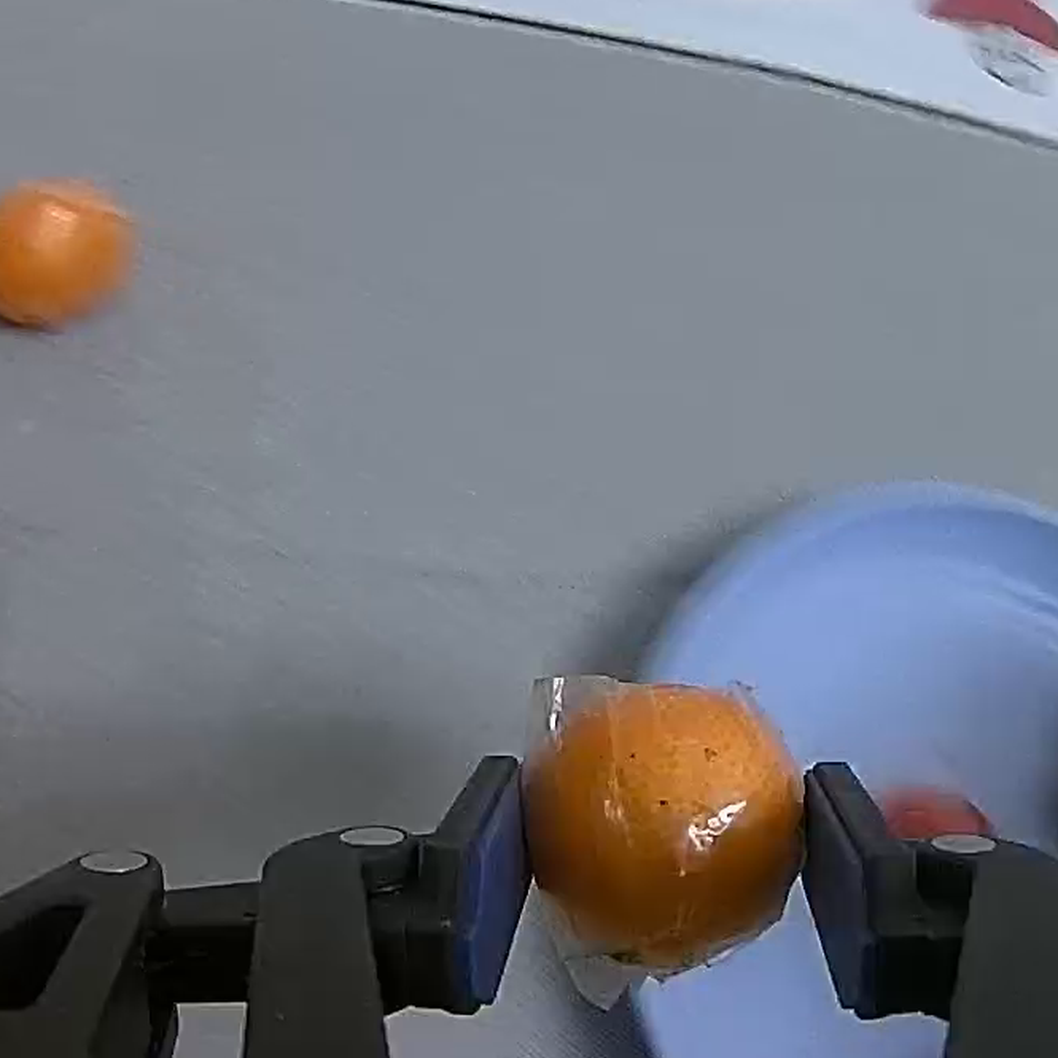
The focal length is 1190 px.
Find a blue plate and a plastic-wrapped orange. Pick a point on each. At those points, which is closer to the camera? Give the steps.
Blue plate: at (915, 634), depth ≈ 29.2 cm
Plastic-wrapped orange: at (659, 805), depth ≈ 13.1 cm
Compare the depths: 13.1 < 29.2
Closer to the camera: plastic-wrapped orange
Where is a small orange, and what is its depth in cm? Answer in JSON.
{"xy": [50, 253], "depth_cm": 24.4}
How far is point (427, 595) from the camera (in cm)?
26.1
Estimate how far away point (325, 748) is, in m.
0.235
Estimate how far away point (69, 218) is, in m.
0.246
